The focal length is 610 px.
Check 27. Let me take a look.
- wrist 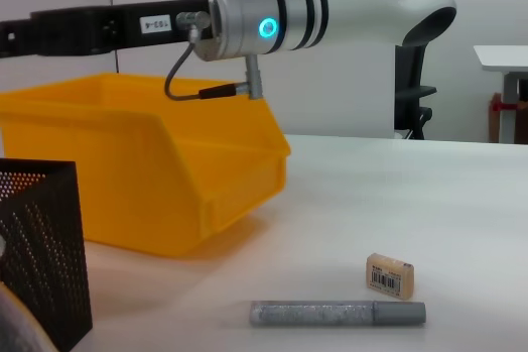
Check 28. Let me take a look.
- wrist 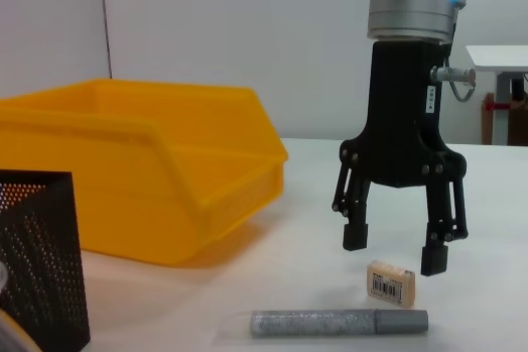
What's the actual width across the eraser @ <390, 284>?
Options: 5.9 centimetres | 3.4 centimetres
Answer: 3.4 centimetres
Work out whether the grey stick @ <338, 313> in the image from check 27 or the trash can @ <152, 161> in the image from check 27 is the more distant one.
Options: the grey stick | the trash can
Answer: the trash can
